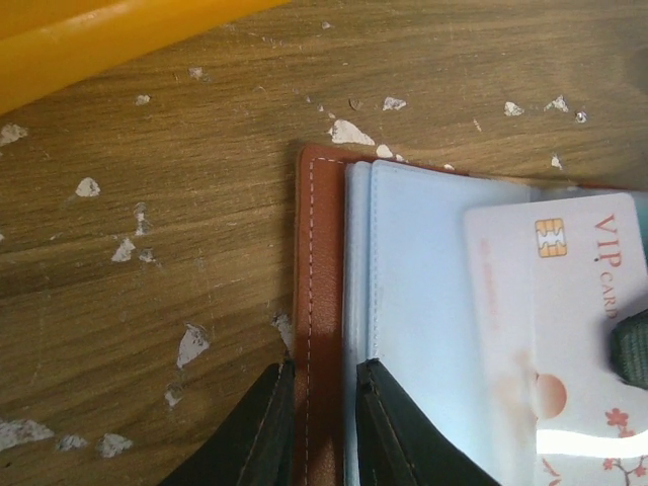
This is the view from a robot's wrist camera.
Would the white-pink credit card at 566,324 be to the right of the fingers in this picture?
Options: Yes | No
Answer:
Yes
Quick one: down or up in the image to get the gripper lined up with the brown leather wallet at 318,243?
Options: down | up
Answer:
up
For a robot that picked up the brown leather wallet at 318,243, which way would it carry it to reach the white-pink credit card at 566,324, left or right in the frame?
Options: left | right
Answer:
right
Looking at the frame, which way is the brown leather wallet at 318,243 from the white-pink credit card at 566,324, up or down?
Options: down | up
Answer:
up
